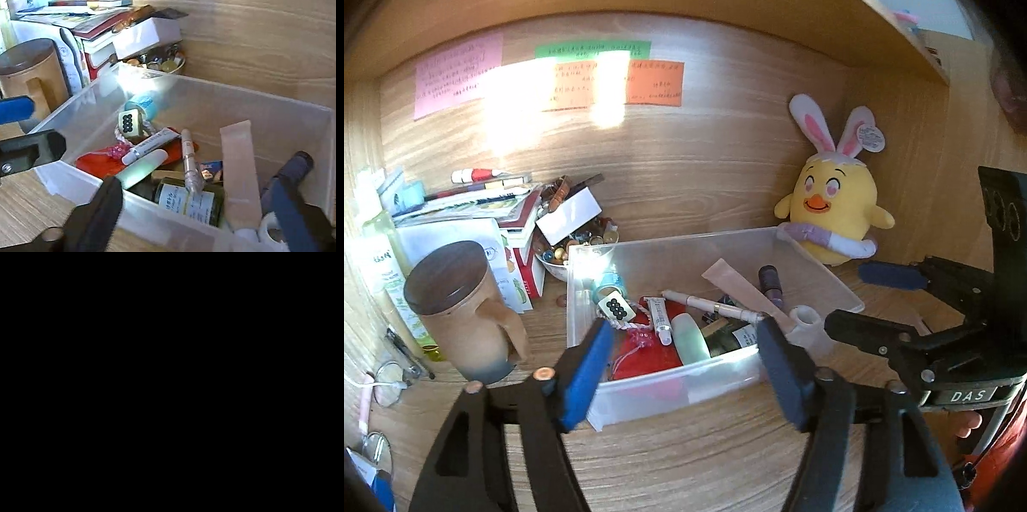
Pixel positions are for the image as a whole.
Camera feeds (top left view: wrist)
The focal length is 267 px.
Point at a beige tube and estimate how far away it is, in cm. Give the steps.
Position in the image: (239, 168)
Edges: (223, 176), (257, 174)
Size in the image = sqrt((257 - 223)**2 + (176 - 174)**2) = 34 px
Real size ~ 3.1 cm
Distance from the camera = focal length * real size / size in the image = 267 * 3.1 / 34 = 24.3 cm
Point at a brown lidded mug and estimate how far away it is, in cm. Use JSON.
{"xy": [34, 74], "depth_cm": 27.5}
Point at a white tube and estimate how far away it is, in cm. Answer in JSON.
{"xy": [149, 145], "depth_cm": 26.8}
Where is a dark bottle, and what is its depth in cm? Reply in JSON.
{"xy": [190, 199], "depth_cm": 19.9}
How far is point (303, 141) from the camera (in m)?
0.27
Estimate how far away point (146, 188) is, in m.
0.22
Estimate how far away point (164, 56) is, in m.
0.36
